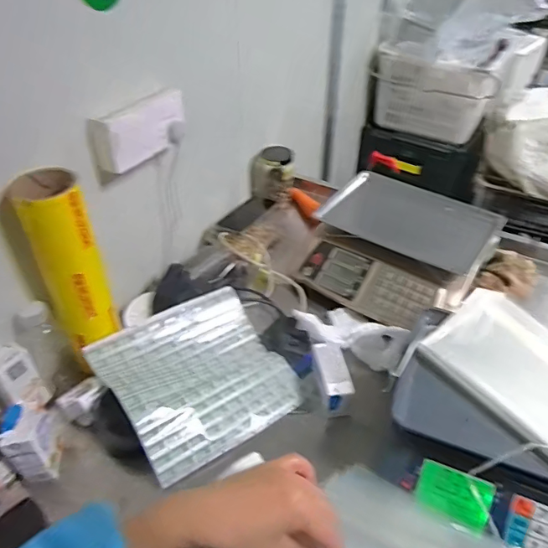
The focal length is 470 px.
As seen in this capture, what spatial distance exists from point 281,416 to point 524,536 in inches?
14.38

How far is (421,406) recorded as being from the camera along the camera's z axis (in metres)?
0.642

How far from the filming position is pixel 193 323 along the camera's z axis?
0.851 metres

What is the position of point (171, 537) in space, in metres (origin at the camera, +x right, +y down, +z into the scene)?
(-0.070, 0.180, 0.324)

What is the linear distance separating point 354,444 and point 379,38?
4.797 ft

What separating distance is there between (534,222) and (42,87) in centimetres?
150.4

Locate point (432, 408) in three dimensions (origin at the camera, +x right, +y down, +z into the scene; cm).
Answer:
(21.3, 18.0, 63.7)

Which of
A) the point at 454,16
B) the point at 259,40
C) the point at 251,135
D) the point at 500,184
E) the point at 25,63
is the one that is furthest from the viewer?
the point at 500,184

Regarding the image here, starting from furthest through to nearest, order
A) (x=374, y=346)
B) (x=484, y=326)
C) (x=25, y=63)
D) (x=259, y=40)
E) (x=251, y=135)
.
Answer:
(x=251, y=135)
(x=259, y=40)
(x=374, y=346)
(x=484, y=326)
(x=25, y=63)

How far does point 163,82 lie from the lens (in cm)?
87.6

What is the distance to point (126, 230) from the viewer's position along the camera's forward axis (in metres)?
0.893

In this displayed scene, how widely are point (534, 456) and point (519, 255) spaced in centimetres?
58.9

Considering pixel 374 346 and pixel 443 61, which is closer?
pixel 374 346

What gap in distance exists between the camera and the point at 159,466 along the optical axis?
26.34 inches

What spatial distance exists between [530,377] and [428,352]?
0.141 metres

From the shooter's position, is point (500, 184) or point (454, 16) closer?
point (454, 16)

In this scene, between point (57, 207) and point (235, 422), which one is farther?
point (235, 422)

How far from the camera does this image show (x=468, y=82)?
5.174 feet

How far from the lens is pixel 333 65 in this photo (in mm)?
1446

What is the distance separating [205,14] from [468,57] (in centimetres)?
104.1

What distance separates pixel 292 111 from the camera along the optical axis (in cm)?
131.6

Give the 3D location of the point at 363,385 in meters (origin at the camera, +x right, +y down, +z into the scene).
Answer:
(0.149, 0.186, 0.790)

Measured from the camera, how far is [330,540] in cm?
34.5
